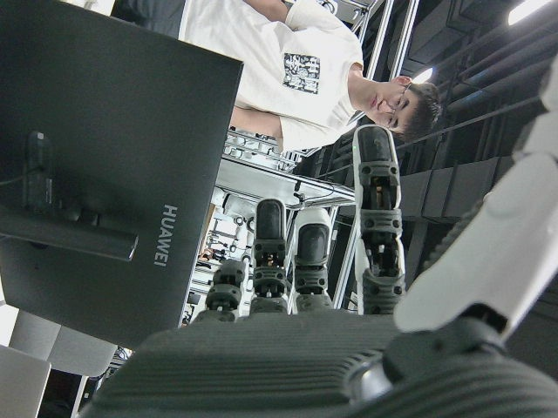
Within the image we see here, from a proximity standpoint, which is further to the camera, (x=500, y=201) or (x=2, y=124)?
(x=2, y=124)

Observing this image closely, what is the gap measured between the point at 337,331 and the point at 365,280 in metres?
0.082

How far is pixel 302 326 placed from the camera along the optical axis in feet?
0.319

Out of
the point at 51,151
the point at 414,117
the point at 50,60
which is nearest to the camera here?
the point at 50,60

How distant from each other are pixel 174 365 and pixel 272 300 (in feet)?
0.365

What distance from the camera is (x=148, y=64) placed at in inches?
19.64

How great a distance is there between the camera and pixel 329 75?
1375mm

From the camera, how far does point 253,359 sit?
3.31 inches

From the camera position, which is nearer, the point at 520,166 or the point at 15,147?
the point at 520,166

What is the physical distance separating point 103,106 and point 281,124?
0.935 meters

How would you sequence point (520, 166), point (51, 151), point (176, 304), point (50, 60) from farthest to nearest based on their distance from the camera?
point (176, 304), point (51, 151), point (50, 60), point (520, 166)

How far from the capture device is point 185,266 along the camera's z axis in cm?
61.1

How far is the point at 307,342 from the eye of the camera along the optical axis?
89 mm

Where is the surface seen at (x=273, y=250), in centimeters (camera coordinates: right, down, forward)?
(-0.4, 2.0, 21.0)

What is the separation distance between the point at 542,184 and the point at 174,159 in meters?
0.508

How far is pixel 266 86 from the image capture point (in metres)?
1.344

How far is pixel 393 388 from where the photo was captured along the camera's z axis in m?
0.068

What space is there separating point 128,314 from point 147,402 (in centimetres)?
63.8

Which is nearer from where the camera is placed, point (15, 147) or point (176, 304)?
point (15, 147)

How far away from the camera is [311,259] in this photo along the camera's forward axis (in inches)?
8.30

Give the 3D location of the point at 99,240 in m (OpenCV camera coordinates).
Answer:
(-0.236, 0.038, 0.528)

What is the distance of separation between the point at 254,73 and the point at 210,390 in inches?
52.70

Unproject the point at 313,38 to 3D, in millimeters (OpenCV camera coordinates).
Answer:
(111, -580, 1352)
